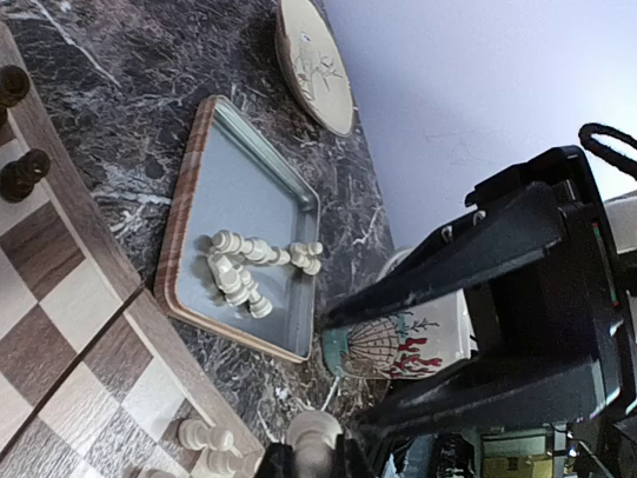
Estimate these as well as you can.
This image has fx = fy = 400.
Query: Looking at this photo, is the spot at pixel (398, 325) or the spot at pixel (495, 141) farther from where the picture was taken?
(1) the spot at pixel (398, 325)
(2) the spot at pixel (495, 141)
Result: 2
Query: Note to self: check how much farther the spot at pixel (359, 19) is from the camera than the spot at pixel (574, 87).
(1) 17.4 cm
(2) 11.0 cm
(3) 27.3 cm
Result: 2
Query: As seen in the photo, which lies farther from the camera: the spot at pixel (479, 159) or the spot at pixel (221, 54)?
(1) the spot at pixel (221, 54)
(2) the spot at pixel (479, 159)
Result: 2
